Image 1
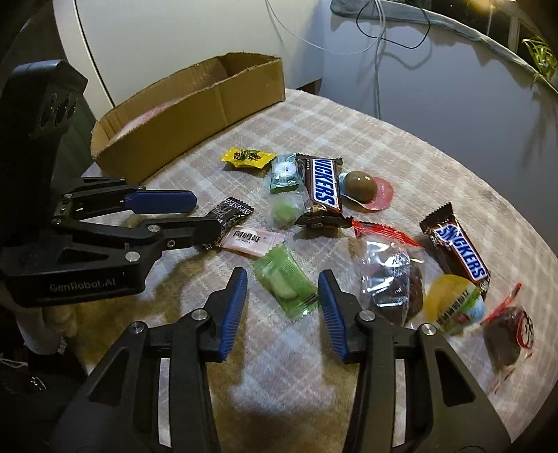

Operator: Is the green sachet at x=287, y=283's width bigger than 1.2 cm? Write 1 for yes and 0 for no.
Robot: 1
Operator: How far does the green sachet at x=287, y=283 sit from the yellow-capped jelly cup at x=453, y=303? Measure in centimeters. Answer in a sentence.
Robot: Going straight from the yellow-capped jelly cup at x=453, y=303 to the green sachet at x=287, y=283 covers 10.9 cm.
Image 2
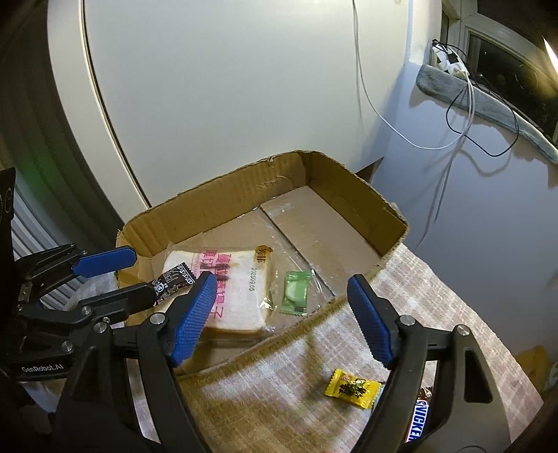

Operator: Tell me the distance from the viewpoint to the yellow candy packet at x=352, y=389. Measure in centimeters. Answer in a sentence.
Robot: The camera sees the yellow candy packet at x=352, y=389 at a depth of 13.1 cm.
